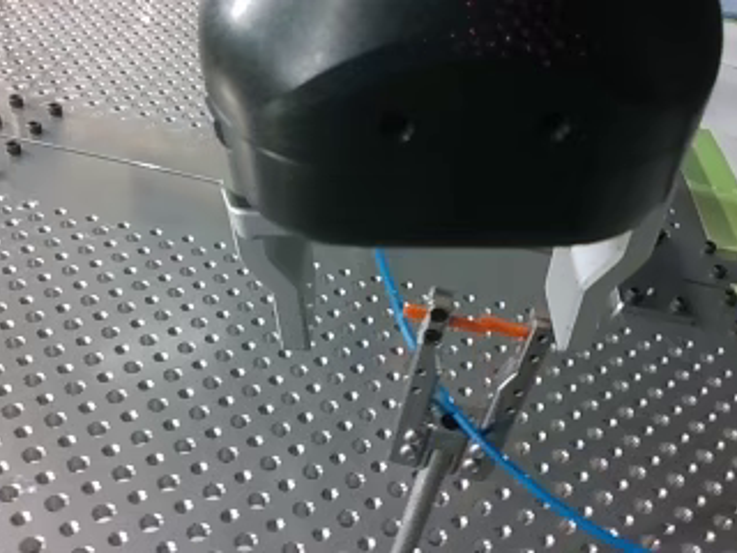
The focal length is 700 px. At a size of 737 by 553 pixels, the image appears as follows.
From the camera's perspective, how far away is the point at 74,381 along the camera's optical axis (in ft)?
1.120

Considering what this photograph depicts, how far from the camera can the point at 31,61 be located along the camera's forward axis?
584 millimetres

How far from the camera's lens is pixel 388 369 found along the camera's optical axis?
0.378m

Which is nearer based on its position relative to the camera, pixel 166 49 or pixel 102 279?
pixel 102 279

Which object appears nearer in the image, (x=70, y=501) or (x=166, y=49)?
(x=70, y=501)

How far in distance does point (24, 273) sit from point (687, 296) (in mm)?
414

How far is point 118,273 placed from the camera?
0.405 m

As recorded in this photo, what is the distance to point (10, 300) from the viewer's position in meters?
0.375

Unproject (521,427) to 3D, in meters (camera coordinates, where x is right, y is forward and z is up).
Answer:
(0.080, 0.360, -0.079)

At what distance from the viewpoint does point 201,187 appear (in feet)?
1.588

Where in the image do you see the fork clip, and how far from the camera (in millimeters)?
(429,381), 185 millimeters

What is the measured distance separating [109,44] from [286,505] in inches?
19.06

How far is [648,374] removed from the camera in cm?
40.8

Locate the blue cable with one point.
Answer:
(514, 468)

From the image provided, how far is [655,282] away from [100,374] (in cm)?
35.4

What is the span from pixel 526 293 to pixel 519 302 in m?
0.012

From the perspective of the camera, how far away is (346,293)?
0.421 m

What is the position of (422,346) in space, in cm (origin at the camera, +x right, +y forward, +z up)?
(1.4, 17.7, -1.8)

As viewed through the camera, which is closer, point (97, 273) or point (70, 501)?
point (70, 501)
